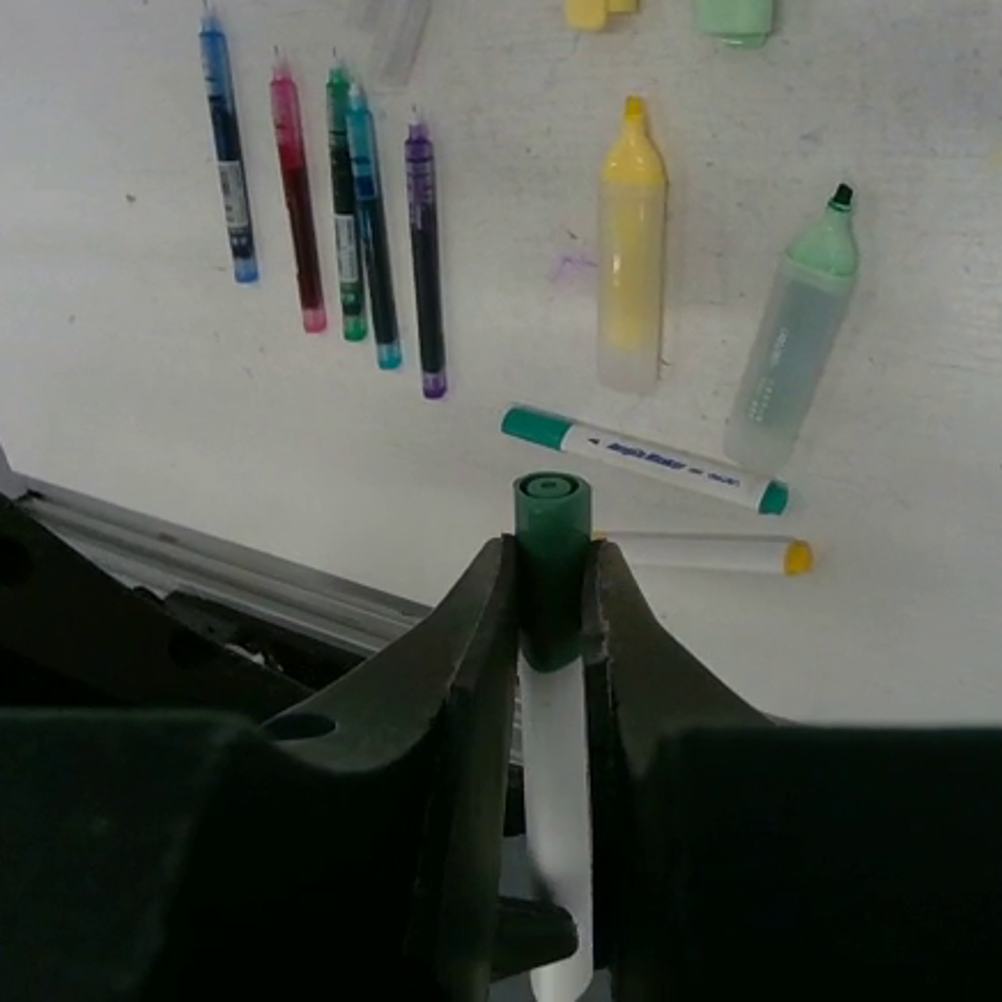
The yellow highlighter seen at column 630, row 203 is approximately 2.2cm in width.
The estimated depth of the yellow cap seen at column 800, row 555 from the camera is 33.7cm.
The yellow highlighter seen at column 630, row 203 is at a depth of 30.1cm.
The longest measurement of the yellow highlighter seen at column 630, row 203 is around 10.5cm.
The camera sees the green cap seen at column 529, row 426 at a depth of 37.6cm.
